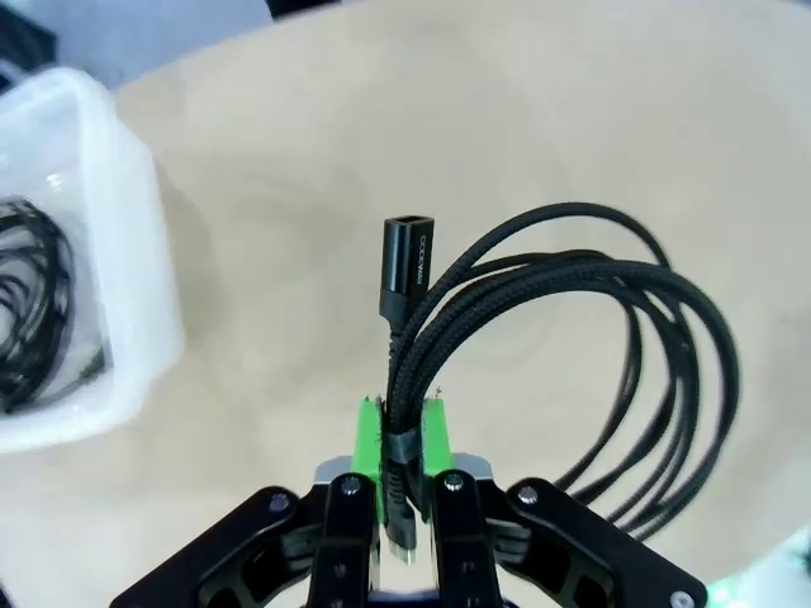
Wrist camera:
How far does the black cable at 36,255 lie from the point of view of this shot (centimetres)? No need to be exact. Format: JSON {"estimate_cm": 28}
